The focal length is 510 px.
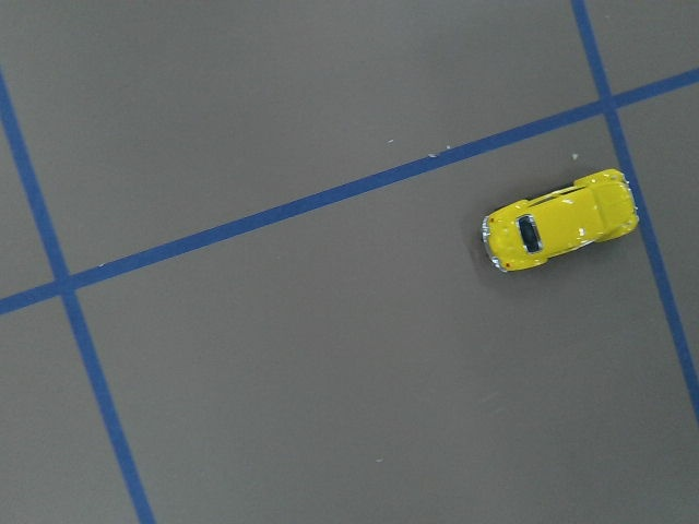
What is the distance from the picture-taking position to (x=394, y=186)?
362mm

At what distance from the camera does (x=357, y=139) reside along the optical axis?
0.358 meters

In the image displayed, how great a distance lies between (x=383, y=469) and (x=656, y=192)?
0.289 meters

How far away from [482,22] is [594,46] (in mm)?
87

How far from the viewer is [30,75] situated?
1.101 feet

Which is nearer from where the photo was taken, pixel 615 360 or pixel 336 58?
pixel 336 58

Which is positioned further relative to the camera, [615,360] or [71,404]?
[615,360]

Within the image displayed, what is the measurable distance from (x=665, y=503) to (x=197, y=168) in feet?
1.414

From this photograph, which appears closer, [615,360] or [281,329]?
[281,329]

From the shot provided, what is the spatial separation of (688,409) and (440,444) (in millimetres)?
196

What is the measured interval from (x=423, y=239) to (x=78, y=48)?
26.8cm

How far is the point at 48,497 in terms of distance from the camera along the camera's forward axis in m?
0.345

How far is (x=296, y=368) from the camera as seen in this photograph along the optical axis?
14.11 inches

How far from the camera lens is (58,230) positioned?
1.117ft

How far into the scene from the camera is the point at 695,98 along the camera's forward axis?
1.249 feet

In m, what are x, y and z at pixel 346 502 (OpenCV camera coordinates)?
(-0.002, 0.172, 0.365)

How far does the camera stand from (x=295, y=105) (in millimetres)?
353

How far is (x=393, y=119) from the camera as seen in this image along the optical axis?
1.182 feet

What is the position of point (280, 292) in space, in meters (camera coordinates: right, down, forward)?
(-0.049, 0.020, 0.356)

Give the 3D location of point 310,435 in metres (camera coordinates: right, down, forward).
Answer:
(-0.028, 0.122, 0.361)

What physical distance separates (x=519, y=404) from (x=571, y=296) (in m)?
0.089
